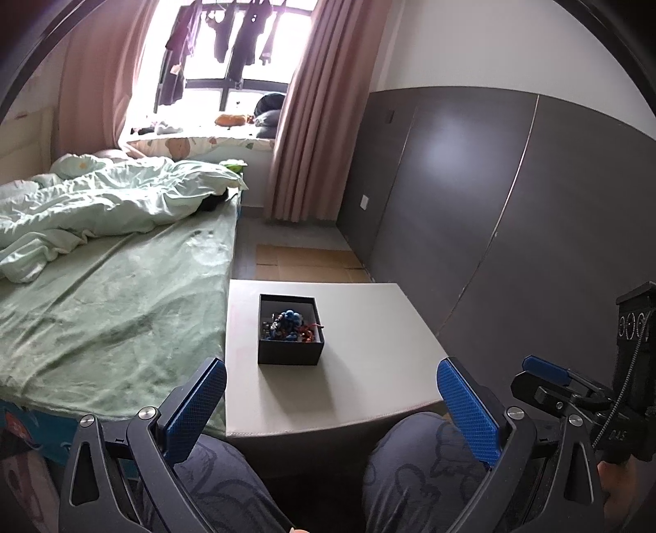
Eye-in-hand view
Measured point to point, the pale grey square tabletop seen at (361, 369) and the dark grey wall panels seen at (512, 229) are 64.1 cm apart.
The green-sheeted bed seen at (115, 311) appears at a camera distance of 36.1 cm.
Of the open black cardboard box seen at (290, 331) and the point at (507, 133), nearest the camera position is the open black cardboard box seen at (290, 331).
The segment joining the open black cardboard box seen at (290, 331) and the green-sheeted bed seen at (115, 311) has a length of 36.2 cm.
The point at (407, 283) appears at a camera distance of 116.8 cm.
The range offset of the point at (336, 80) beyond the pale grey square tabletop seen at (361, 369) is 85.4 cm.
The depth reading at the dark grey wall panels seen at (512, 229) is 62.6 cm.
